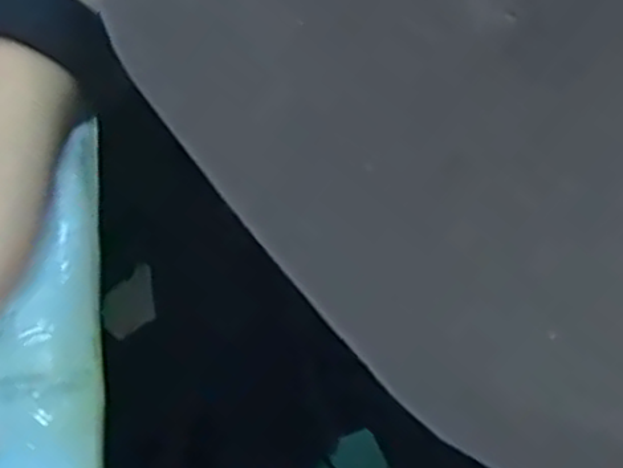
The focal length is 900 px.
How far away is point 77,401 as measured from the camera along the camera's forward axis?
0.413m

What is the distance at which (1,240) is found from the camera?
24.0cm

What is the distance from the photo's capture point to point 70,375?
1.361 ft

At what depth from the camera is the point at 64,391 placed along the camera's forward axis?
412 millimetres

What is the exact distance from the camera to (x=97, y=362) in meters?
0.420
